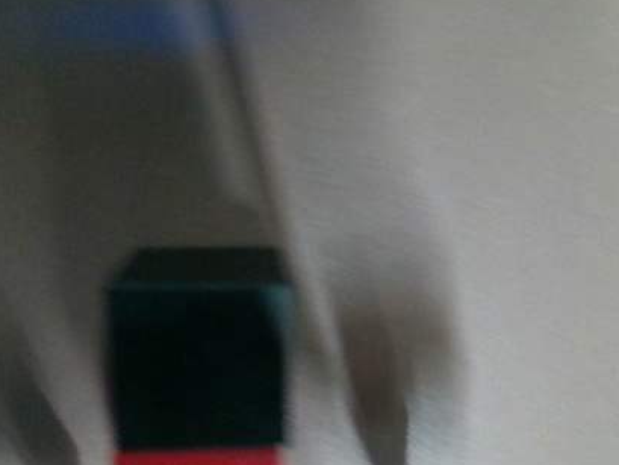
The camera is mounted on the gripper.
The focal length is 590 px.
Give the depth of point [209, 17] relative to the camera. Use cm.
13.3 centimeters.
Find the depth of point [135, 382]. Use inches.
4.5 inches.
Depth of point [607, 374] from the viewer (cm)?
15.6 centimeters.
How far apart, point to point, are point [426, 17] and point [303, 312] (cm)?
7.5 centimeters.
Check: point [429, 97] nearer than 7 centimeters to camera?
No.
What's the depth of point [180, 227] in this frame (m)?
0.140 meters.
